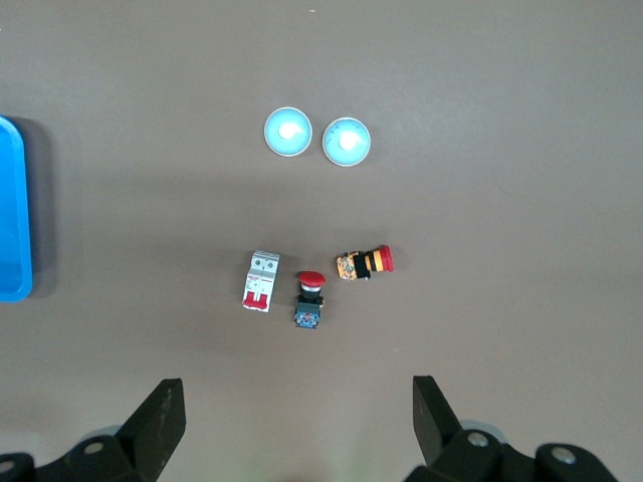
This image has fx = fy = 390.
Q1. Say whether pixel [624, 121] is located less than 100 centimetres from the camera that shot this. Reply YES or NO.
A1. YES

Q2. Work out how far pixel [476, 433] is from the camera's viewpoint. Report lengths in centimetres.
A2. 10.6 centimetres

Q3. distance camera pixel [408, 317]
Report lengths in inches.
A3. 23.2 inches

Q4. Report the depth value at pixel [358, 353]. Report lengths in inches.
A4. 23.9 inches

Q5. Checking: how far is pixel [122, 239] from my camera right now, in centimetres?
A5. 56.5 centimetres

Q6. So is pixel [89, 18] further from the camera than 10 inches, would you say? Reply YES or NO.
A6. YES

